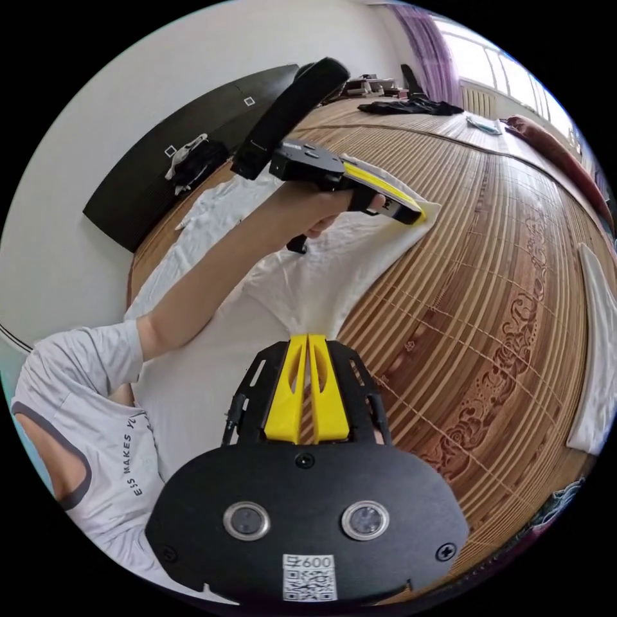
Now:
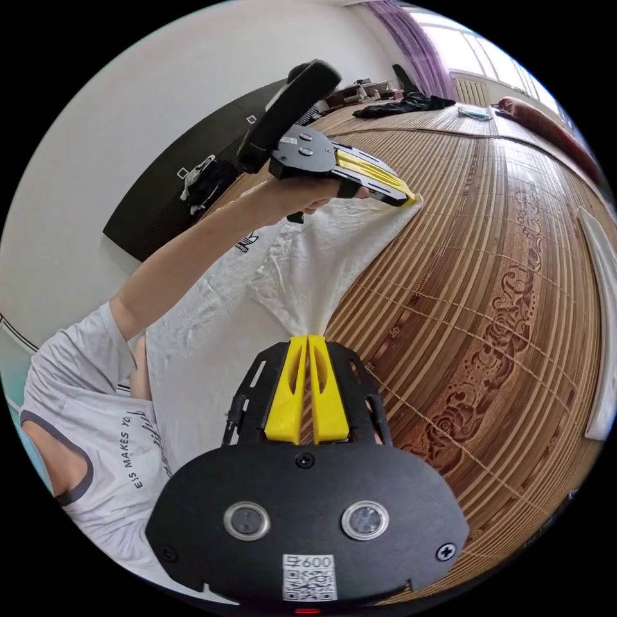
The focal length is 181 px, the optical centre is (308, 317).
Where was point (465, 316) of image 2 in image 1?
[479, 337]
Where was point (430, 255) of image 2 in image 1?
[445, 269]
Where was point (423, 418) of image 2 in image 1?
[438, 431]
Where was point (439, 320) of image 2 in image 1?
[455, 339]
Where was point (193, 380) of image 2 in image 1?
[181, 383]
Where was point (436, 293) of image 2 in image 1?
[451, 310]
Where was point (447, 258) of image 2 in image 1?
[461, 275]
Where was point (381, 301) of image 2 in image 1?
[396, 312]
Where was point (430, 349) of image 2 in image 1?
[446, 367]
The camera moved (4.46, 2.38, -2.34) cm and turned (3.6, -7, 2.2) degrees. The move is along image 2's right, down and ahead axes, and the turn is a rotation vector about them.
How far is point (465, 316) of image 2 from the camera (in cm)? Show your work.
In image 1: (479, 337)
Lens distortion: too large to triangulate
Estimated depth ≈ 14.5 cm
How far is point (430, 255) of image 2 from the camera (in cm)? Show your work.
In image 1: (445, 269)
Lens distortion: too large to triangulate
Estimated depth ≈ 20.5 cm
